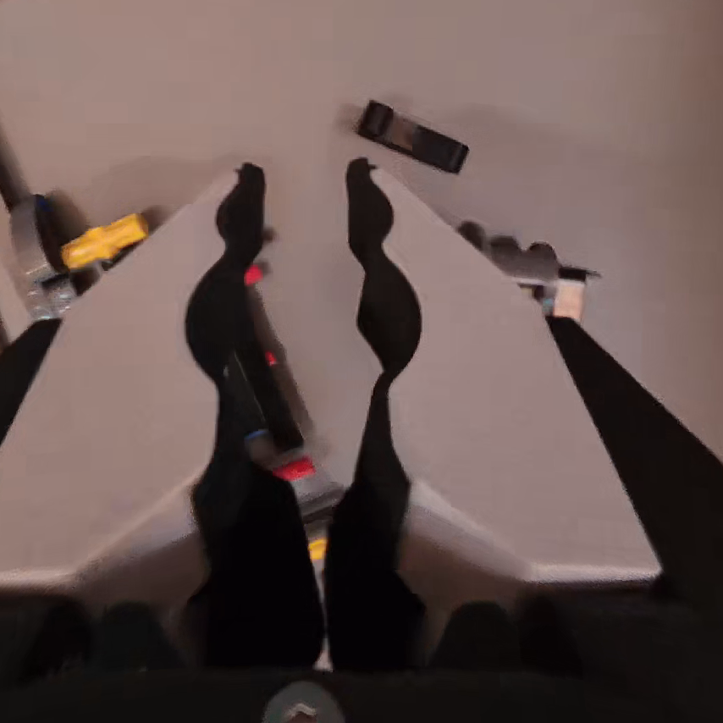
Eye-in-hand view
Between the spot at pixel (381, 414) and the dark beam at (262, 397), the one lying at greater depth is the dark beam at (262, 397).
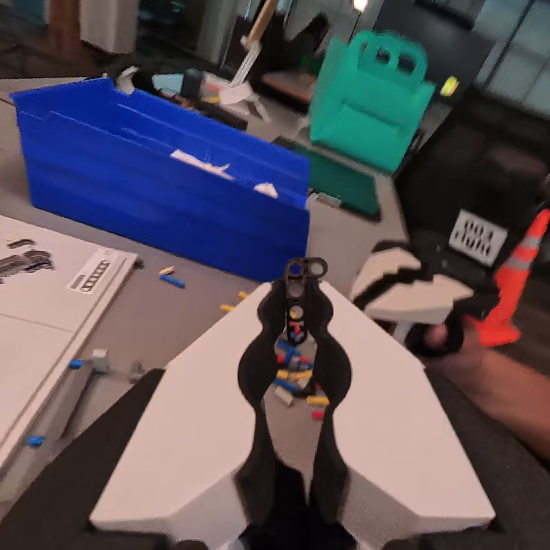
Between the orange cone at (516, 285) and the blue bin at (159, 176), the one lying at greater depth is the orange cone.
